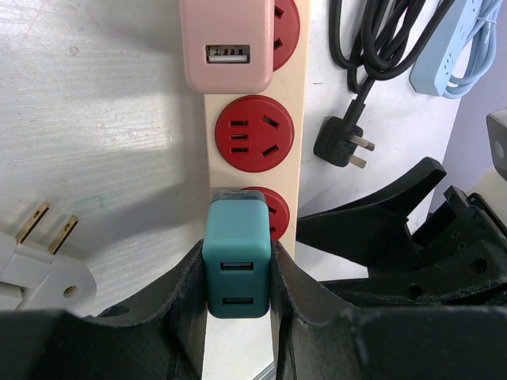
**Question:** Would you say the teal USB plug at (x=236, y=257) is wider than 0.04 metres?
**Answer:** No.

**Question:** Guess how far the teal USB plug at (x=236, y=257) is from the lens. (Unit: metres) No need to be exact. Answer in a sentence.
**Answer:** The estimated depth of the teal USB plug at (x=236, y=257) from the camera is 0.12 metres.

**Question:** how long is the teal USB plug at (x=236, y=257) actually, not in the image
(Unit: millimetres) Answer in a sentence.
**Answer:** The object referred to as the teal USB plug at (x=236, y=257) is roughly 55 millimetres long.

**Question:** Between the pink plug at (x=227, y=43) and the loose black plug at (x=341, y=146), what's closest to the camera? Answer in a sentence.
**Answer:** Measured from the camera, the closer of the pink plug at (x=227, y=43) and the loose black plug at (x=341, y=146) is the pink plug.

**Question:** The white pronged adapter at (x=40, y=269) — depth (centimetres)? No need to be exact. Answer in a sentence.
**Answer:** From where the picture was taken, the white pronged adapter at (x=40, y=269) is about 12 centimetres away.

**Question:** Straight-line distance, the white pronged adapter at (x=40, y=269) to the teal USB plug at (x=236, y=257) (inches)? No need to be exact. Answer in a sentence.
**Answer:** The Euclidean distance from the white pronged adapter at (x=40, y=269) to the teal USB plug at (x=236, y=257) measures 3 inches.

